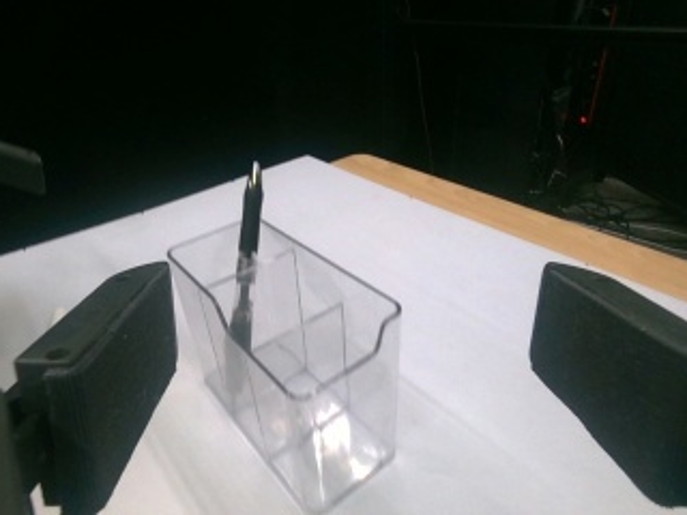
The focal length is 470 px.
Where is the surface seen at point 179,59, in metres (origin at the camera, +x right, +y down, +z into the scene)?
(-0.368, -0.445, 1.014)

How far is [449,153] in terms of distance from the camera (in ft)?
5.429

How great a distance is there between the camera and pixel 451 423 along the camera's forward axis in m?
0.277

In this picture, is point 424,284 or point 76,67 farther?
point 76,67

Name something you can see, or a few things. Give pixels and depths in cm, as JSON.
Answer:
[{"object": "holder", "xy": [301, 355], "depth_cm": 23.6}]

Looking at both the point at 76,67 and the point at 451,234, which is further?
the point at 76,67

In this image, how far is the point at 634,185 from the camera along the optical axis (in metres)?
1.888

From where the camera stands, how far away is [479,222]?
525 millimetres

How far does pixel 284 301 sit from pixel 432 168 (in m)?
1.498

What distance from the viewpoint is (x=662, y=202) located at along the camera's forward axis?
70.96 inches

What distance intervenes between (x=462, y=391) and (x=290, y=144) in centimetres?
108.3

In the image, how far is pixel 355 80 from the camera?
138.0cm

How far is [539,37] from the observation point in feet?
3.763

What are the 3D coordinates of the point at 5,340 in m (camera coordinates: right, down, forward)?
(-0.269, 0.066, 0.348)

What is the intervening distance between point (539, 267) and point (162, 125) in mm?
892

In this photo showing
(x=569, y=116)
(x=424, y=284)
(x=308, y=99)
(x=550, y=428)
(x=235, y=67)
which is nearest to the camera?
(x=550, y=428)

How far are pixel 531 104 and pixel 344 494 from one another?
1.549 m

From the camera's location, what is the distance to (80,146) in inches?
36.32
